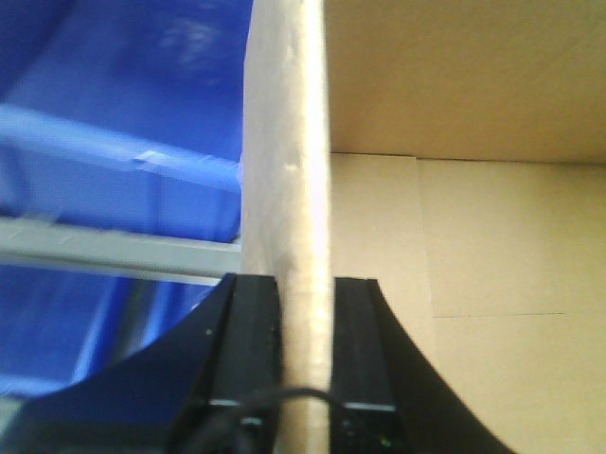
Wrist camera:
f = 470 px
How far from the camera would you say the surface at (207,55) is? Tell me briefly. The depth is 28.6 in.
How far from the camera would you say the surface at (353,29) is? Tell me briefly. The depth is 8.7 in.
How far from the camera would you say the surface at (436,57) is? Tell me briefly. The depth is 9.4 in.
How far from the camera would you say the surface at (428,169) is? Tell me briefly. The depth is 14.1 in.
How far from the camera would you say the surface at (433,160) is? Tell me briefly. The depth is 14.2 in.
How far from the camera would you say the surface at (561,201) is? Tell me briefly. The depth is 14.5 in.
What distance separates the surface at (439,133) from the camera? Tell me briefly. It's about 12.7 in away.
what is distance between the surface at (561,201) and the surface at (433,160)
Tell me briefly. Approximately 4.2 in.
